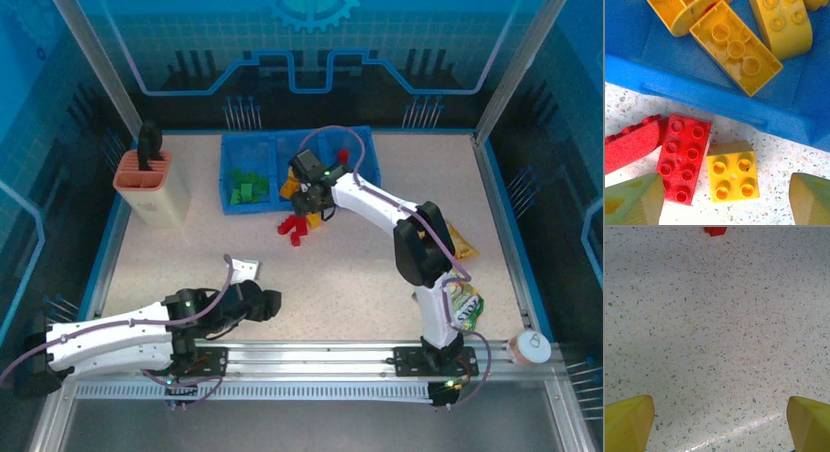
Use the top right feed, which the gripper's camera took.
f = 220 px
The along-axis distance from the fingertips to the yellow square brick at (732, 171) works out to 0.038 m.
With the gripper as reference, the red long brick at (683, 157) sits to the left.
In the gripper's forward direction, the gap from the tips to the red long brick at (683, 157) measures 0.057 m.
